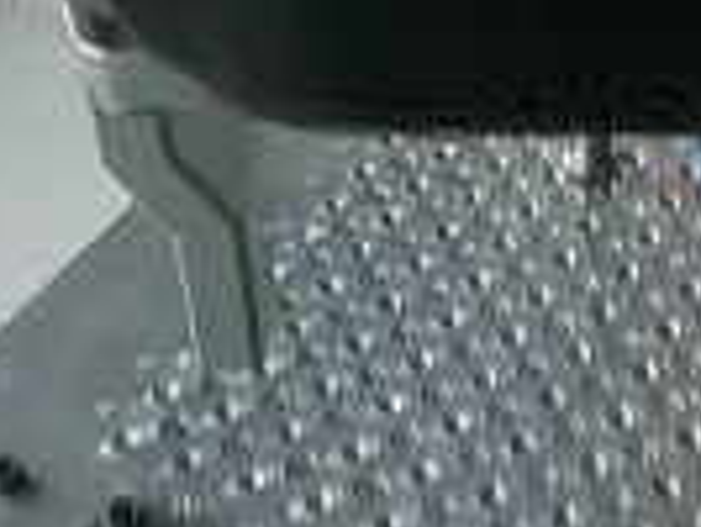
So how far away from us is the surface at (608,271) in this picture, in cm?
47.6 centimeters.
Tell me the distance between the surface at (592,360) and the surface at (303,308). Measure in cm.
8.8 centimeters.
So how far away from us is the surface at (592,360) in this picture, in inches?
17.5 inches.
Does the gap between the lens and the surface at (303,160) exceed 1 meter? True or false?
False.
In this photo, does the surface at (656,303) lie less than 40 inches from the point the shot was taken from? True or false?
True.
